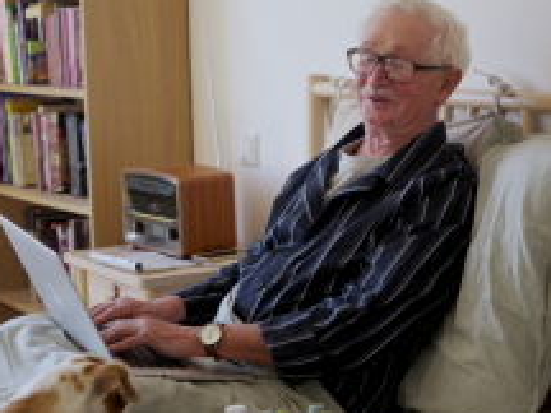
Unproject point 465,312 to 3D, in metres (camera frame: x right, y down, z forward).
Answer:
(0.30, 0.16, 2.22)

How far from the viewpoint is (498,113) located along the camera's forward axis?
2542 millimetres

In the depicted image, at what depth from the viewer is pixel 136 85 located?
365 centimetres

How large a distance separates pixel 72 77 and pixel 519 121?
1500mm

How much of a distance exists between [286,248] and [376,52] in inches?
15.2

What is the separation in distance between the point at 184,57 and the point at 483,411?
5.88 ft

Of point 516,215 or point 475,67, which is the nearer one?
point 516,215

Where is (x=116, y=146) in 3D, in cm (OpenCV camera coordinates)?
(-40, -15, 364)

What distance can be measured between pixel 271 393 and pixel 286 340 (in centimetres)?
9

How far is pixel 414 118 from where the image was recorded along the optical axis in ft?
8.33

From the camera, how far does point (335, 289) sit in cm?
240

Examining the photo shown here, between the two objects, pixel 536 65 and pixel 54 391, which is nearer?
pixel 54 391

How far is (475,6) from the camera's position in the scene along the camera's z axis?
274cm

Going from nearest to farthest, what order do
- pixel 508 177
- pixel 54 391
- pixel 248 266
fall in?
pixel 54 391 → pixel 508 177 → pixel 248 266

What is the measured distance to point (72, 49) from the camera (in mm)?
3710

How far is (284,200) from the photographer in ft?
8.96

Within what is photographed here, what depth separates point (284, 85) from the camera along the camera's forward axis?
337 cm

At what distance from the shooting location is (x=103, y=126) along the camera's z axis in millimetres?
3608

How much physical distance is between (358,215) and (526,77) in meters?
0.45

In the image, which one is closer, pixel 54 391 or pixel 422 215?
pixel 54 391

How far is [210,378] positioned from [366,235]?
0.35 m

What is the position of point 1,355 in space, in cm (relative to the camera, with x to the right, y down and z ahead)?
(-46, 25, 241)

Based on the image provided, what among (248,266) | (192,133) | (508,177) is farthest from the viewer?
(192,133)
